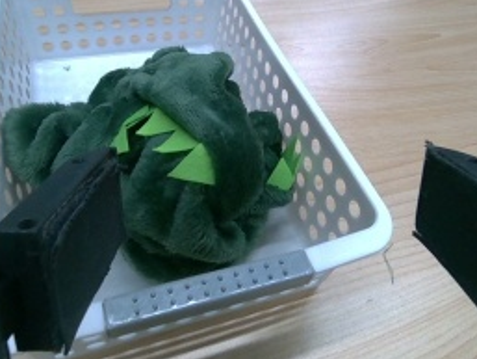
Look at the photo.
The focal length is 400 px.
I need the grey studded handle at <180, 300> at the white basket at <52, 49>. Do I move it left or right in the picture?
Left
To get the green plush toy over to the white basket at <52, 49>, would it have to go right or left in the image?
Left
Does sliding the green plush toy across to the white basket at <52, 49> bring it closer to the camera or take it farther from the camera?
Farther
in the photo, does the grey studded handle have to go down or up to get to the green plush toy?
Up
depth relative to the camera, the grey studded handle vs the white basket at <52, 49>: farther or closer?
Closer
